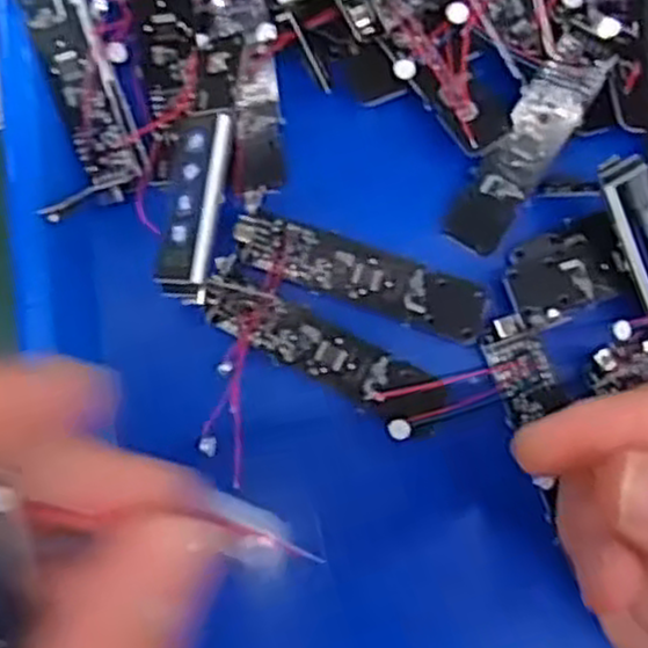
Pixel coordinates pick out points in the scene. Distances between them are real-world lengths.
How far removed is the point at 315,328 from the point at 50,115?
0.347 feet

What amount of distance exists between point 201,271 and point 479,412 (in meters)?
0.096

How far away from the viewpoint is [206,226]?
0.792 ft

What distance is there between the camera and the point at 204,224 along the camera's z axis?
241 millimetres

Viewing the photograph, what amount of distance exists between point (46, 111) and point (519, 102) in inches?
5.82

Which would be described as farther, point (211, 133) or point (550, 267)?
point (550, 267)

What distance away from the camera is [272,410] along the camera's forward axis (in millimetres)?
274

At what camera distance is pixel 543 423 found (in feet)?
0.632

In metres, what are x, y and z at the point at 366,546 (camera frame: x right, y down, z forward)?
(0.013, 0.066, 0.275)

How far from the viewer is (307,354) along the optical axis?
0.892 feet

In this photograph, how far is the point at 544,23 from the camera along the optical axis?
0.902ft

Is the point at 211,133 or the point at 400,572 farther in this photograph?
the point at 400,572

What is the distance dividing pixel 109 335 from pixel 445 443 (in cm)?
10.8

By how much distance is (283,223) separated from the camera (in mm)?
275

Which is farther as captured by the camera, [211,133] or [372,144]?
[372,144]

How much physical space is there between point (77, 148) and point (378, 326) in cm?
11.0

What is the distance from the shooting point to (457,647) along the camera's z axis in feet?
0.880

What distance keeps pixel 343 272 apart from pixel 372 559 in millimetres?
87

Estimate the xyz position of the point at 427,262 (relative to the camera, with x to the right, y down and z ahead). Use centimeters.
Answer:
(3.3, -2.1, 28.5)

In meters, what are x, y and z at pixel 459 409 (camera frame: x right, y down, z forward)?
(0.041, 0.025, 0.273)

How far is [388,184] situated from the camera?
0.940 ft
